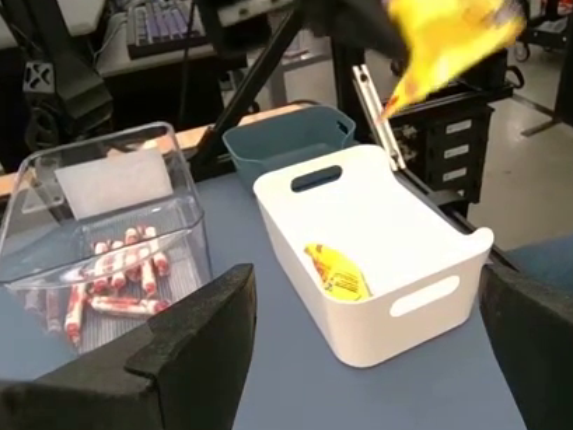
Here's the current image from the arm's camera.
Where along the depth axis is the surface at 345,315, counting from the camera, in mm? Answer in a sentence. From the viewpoint of this photo, the surface at 345,315 is 302 millimeters away.
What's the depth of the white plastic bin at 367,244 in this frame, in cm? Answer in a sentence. Along the camera's viewing axis, the white plastic bin at 367,244 is 45.4 centimeters out.
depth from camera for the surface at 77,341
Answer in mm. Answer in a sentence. The depth of the surface at 77,341 is 398 millimeters.
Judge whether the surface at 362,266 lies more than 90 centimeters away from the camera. No
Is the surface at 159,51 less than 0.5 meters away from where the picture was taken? No
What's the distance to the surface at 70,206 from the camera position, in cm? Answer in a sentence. Looking through the camera, the surface at 70,206 is about 54.2 centimeters away.
